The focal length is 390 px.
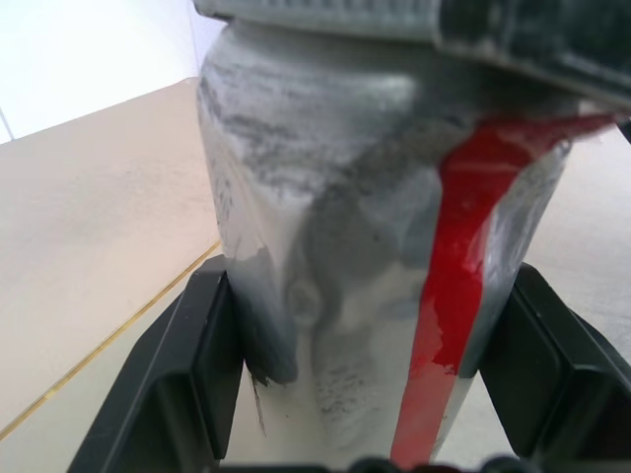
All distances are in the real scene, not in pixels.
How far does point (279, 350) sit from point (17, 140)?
1.906 ft

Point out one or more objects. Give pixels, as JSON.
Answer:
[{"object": "silvery jar", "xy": [375, 246]}]

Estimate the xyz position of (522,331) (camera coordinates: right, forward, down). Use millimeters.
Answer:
(36, 66, 16)

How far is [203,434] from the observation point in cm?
6.4

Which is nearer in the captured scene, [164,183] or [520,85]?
[520,85]

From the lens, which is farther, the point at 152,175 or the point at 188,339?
the point at 152,175

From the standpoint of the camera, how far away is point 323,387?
68 millimetres

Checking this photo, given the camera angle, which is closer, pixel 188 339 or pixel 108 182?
pixel 188 339

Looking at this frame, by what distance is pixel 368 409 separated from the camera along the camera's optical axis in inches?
2.81

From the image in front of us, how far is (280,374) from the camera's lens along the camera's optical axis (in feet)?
0.23

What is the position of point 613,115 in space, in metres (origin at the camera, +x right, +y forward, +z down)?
(0.048, 0.062, -0.020)

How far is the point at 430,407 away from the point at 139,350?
5.4 cm

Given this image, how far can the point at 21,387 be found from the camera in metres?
0.20

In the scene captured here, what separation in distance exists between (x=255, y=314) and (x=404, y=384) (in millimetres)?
29

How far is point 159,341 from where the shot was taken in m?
0.06

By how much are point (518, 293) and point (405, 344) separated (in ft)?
0.08

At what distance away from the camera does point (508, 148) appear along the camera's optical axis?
6.0cm

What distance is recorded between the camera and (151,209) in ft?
1.13
